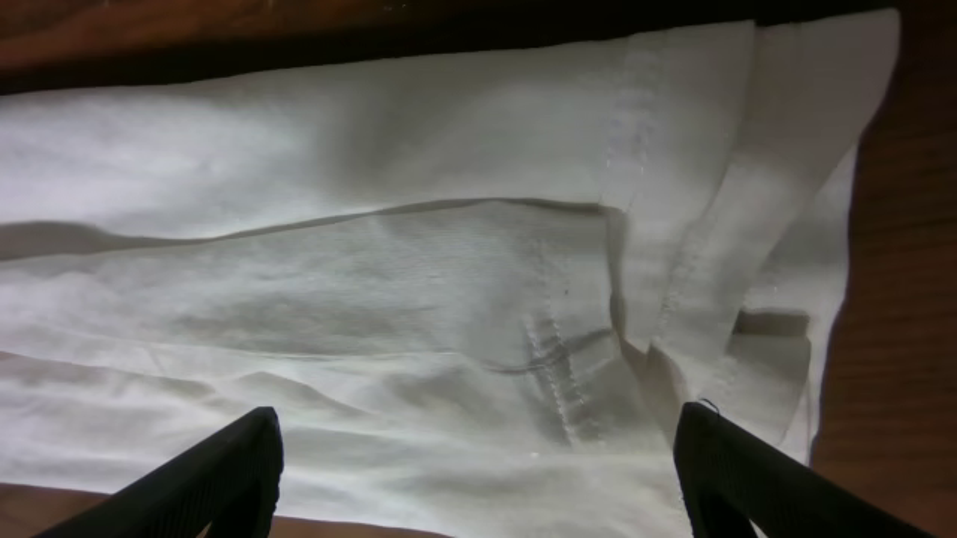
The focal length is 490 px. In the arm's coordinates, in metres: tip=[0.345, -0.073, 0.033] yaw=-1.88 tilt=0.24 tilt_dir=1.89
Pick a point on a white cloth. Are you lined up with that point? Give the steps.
White cloth: pixel (429, 248)
Spot straight below the gripper: (491, 373)
Gap right in the picture ≈ -0.015 m
Gap up in the picture ≈ 0.025 m
Picture right, in the arm's axes = (cos(yaw), sin(yaw)) = (cos(-1.88), sin(-1.88)) = (-0.304, -0.953)
Picture up, in the arm's axes = (-sin(yaw), cos(yaw)) = (0.953, -0.304)
Move = gap right × picture right + gap up × picture up = -0.015 × (-0.304, -0.953) + 0.025 × (0.953, -0.304) = (0.028, 0.007) m
Target = tip + move = (0.345, -0.073) + (0.028, 0.007) = (0.373, -0.066) m
Distance to move = √(0.028² + 0.007²) = 0.029 m
Lined up (within 0.02 m)? 0.029 ≥ 0.02, so no
